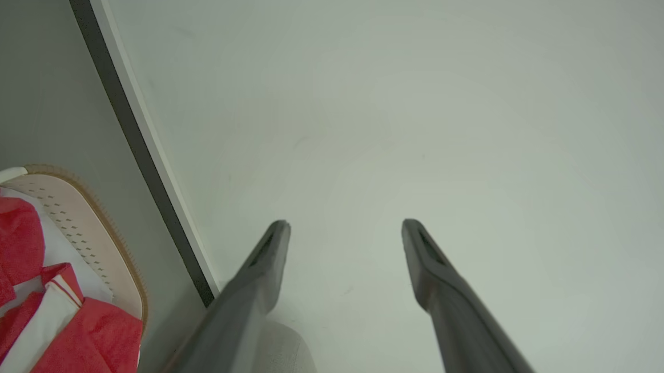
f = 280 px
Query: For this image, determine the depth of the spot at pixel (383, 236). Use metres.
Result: About 0.652 metres.
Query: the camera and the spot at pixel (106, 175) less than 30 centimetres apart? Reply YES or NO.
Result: NO.
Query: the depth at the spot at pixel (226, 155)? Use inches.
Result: About 23.7 inches.
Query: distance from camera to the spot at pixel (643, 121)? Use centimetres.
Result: About 48.4 centimetres.
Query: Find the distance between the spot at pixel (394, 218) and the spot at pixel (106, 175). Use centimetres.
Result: About 60.1 centimetres.
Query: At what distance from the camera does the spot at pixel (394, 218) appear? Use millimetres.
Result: About 627 millimetres.
